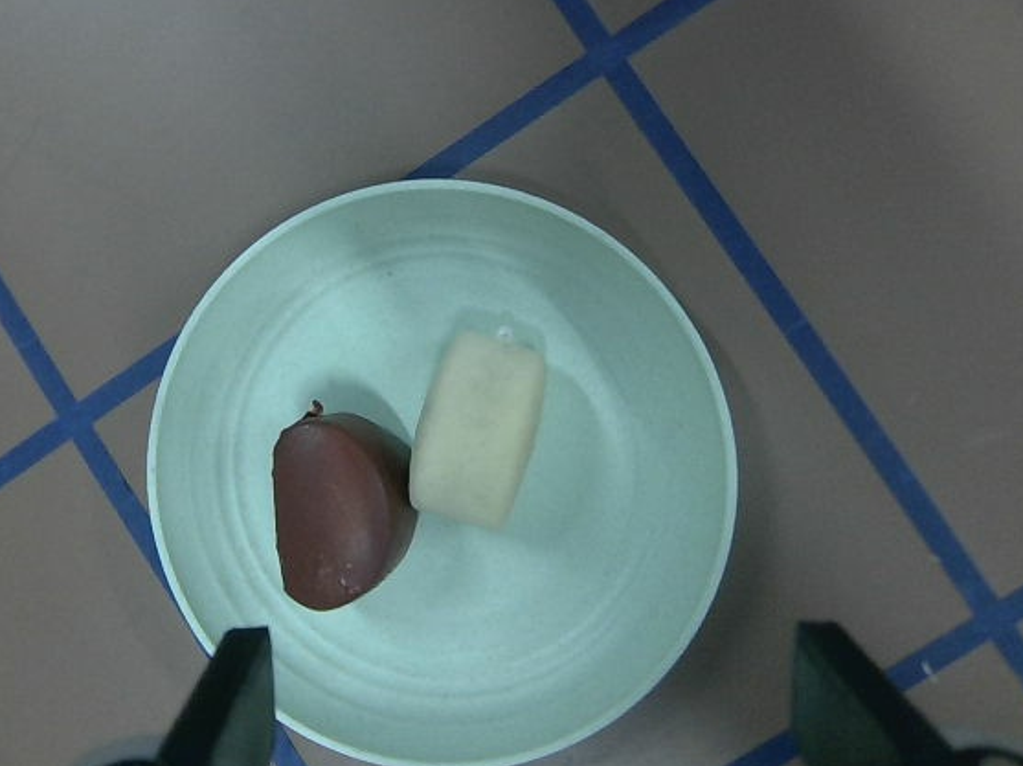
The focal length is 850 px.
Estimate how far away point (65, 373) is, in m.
0.322
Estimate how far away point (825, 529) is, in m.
0.297
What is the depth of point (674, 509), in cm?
29.2
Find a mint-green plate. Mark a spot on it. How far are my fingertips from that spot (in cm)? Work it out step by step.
Where the fingertips would meet: at (526, 644), depth ≈ 16.0 cm
Mint-green plate: at (511, 640), depth ≈ 30.4 cm
Ahead = object depth − fingertip depth = 30.4 − 16.0 = 14.4 cm
Right of the fingertips ≈ 0.5 cm
Down from the fingertips ≈ 5.1 cm
Total distance = √(ahead² + right² + down²) = √(14.4² + 0.5² + 5.1²) = 15.3 cm
